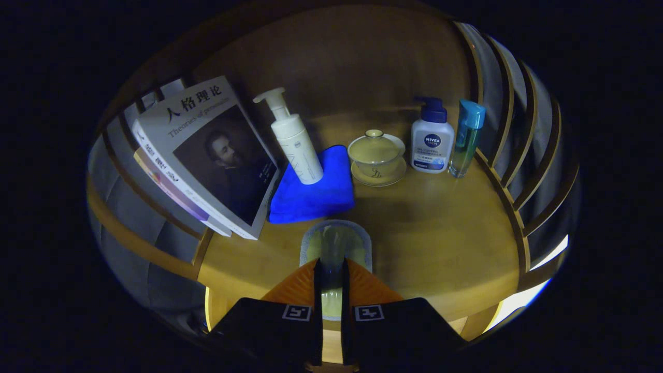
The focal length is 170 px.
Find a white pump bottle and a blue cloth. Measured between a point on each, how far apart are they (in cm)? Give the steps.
White pump bottle: at (293, 139), depth ~ 22.0 cm
Blue cloth: at (302, 202), depth ~ 25.2 cm
Offset in the image plane ~ 10.3 cm
Depth offset = 25.2 - 22.0 = 3.2 cm
Total distance = sqrt(offset in the image plane**2 + depth offset**2) = sqrt(10.3**2 + 3.2**2) = 10.8 cm
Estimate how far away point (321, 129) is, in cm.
29.5
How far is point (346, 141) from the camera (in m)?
0.311
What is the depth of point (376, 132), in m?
0.230
